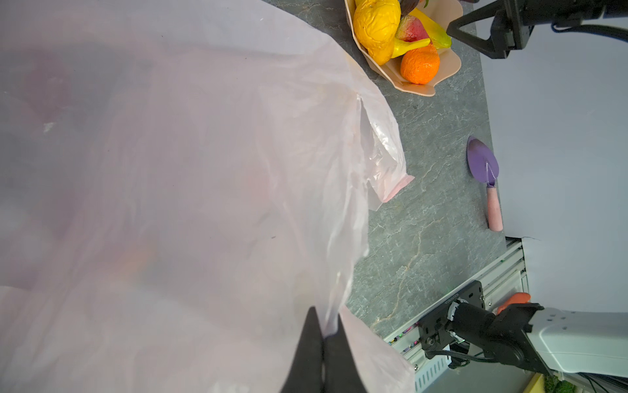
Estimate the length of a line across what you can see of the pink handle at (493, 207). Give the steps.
True size ≈ 9.9 cm
Edges: (492, 187), (496, 231)
Size in pixels = √((496 − 492)² + (231 − 187)²) = 44 px
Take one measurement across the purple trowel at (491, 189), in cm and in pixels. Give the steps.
True size ≈ 20.4 cm
Edges: (474, 137), (502, 223)
Size in pixels = √((502 − 474)² + (223 − 137)²) = 90 px
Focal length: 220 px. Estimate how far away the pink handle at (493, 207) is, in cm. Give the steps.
Depth = focal length × true size ÷ size in pixels = 220 × 9.9 ÷ 44 = 49.5 cm
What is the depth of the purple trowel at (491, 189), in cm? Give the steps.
Depth = focal length × true size ÷ size in pixels = 220 × 20.4 ÷ 90 = 49.9 cm
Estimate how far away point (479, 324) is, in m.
0.38
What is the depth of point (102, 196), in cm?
21.1
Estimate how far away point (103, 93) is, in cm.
20.9
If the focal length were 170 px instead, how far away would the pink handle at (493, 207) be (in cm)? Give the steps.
Depth = focal length × true size ÷ size in pixels = 170 × 9.9 ÷ 44 = 38.2 cm
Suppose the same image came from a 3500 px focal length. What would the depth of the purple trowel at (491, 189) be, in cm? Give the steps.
Depth = focal length × true size ÷ size in pixels = 3500 × 20.4 ÷ 90 = 793.3 cm
